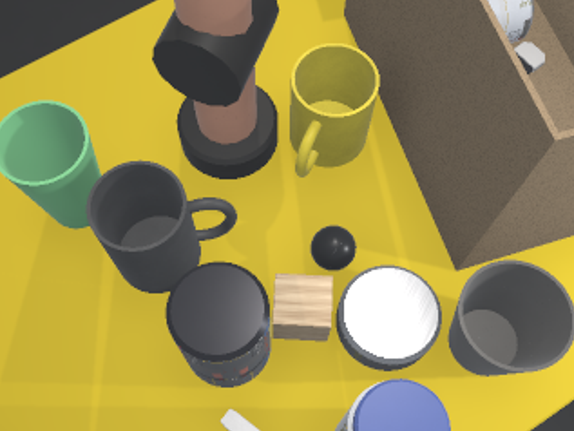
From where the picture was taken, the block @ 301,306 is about fifty-two centimetres away.
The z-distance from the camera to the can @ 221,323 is forty-five centimetres.
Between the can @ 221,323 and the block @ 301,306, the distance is nine centimetres.
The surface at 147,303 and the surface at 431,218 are twenty-seven centimetres apart.
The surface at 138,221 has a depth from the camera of fifty-nine centimetres.
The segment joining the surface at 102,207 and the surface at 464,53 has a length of thirty centimetres.
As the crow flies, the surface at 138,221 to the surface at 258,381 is eighteen centimetres.
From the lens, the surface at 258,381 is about fifty-four centimetres away.
